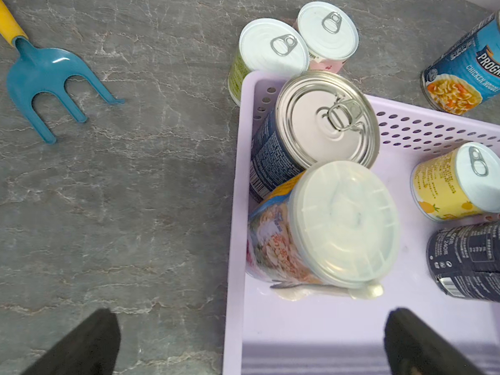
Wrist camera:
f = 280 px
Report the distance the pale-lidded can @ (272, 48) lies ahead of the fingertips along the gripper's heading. 24.2 cm.
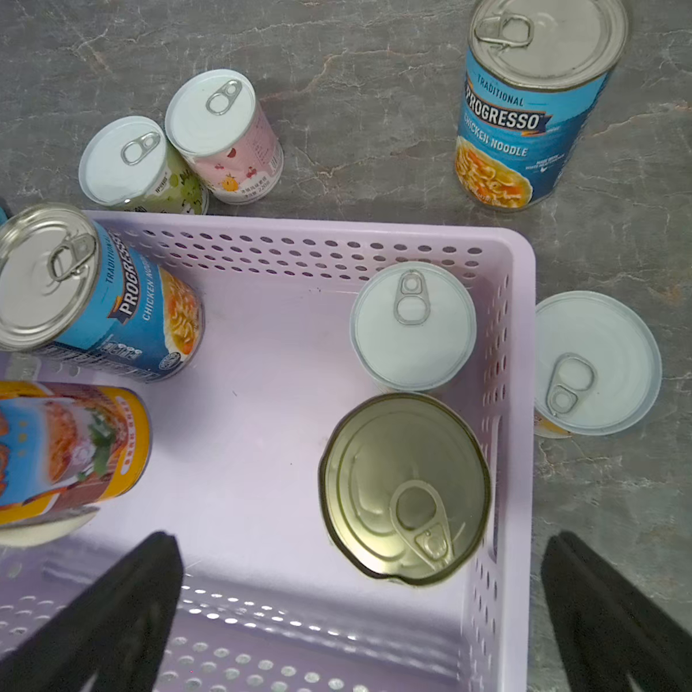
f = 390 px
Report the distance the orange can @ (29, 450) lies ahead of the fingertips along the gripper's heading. 7.5 cm.
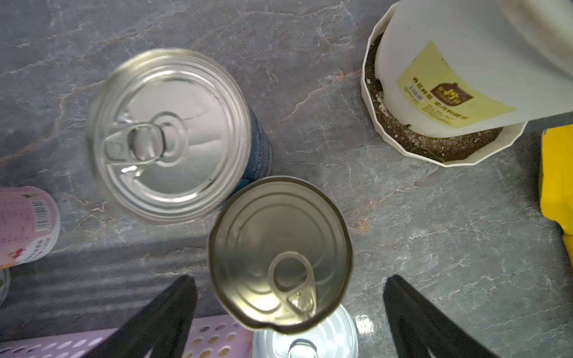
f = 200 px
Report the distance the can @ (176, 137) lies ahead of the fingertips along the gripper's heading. 3.9 cm.
